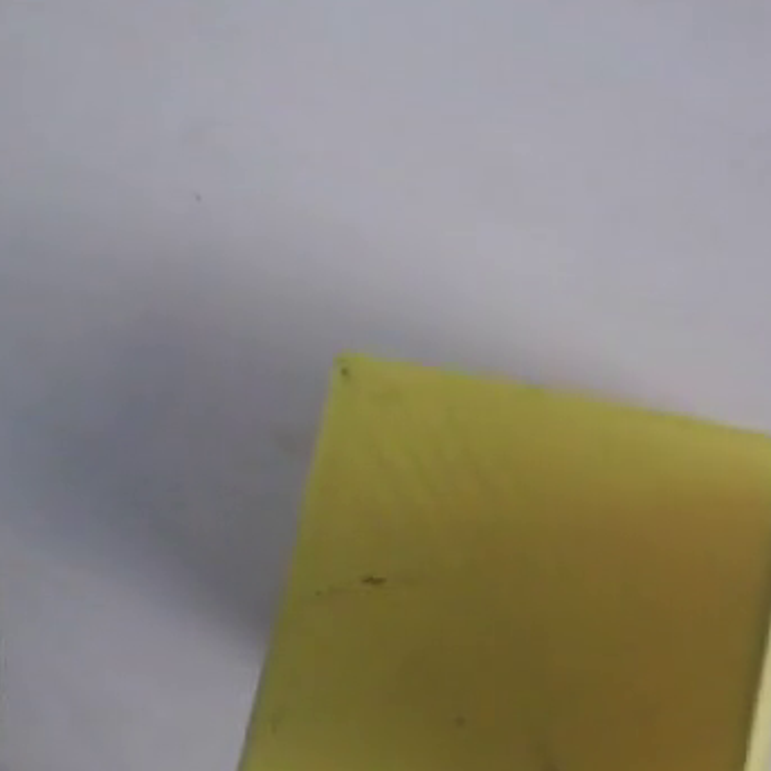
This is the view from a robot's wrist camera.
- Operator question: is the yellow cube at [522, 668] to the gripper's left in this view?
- No.
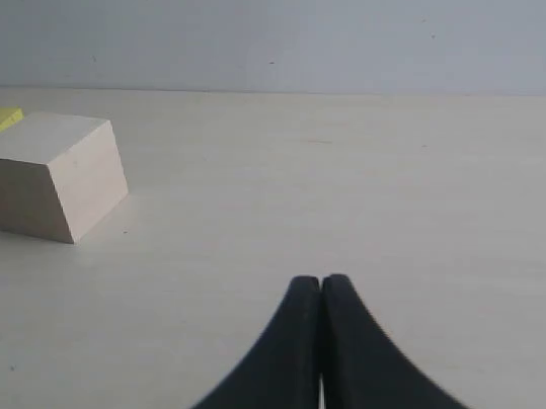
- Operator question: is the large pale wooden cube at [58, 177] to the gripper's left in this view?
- Yes.
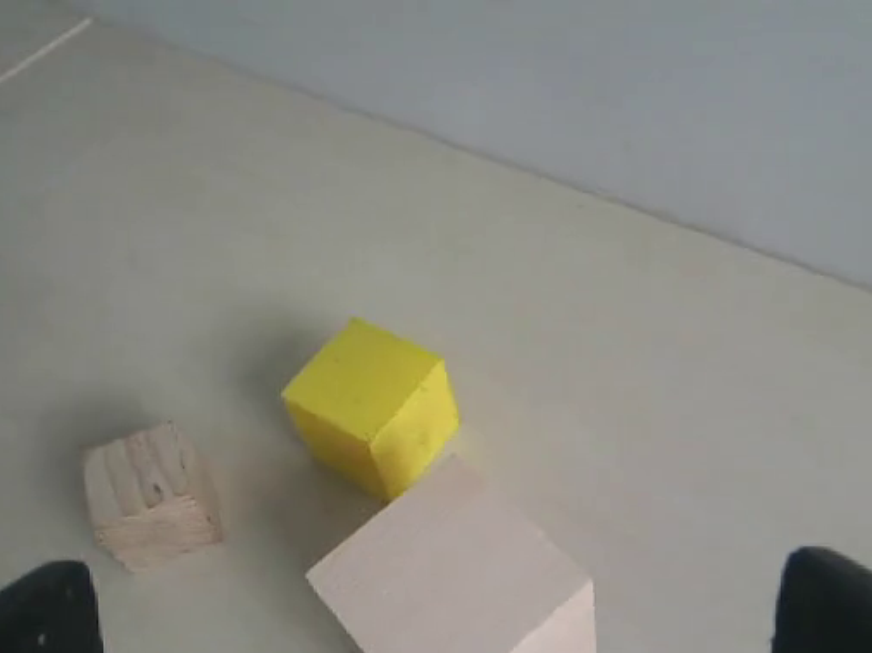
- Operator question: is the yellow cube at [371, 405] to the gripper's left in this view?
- Yes.
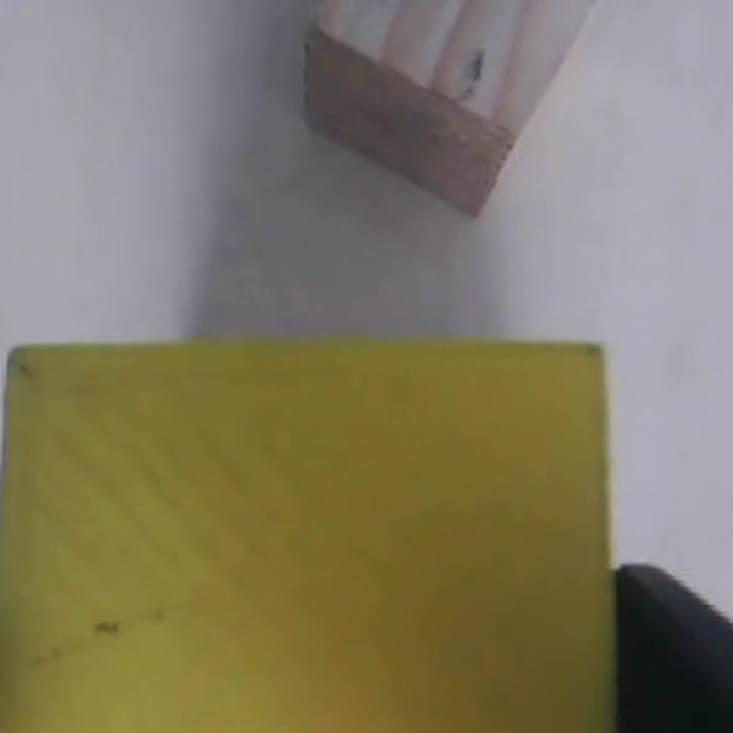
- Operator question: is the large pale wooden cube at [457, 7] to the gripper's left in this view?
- No.
